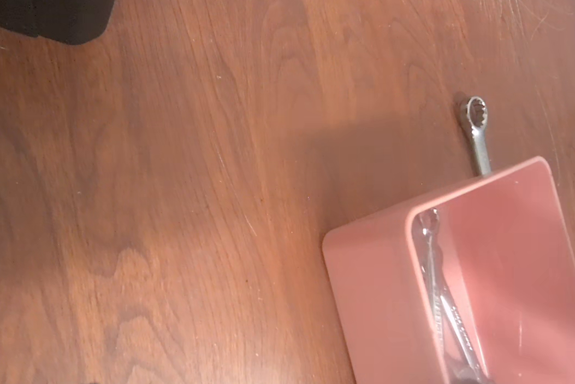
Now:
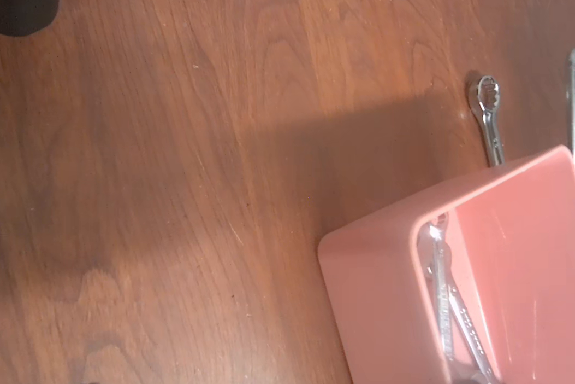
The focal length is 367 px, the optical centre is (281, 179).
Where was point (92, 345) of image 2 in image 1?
[124, 316]
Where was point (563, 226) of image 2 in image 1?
[542, 229]
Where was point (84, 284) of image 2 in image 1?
[119, 261]
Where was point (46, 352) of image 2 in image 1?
[85, 318]
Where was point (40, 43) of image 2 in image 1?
[90, 51]
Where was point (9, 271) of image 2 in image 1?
[57, 244]
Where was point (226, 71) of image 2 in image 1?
[245, 82]
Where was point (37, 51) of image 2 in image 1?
[88, 58]
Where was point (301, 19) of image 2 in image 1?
[310, 40]
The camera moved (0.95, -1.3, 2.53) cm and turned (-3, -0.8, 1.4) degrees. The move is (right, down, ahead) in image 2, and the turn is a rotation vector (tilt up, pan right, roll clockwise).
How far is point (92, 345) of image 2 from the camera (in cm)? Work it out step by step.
Same point in image 1: (124, 316)
Lens distortion: small, but non-square pixels can throw off triangulation
Depth by eye: about 16.4 cm
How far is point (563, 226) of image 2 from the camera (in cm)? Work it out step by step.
Same point in image 1: (542, 229)
Lens distortion: small
Without the rotation = (542, 229) rotated by (3, 0.8, -1.4) degrees = (549, 203)
Disparity in y = 203 - 226 = -23 px
Pixels from centre = 203 - 179 = 24 px
Depth = (focal length * move down - pixels from centre * move ahead) / disparity = (367 * (-1.3) - 24 * 2.53) / (-23) = (-477.1 - 60.72) / (-23) = -537.82 / (-23) = 23.4 cm
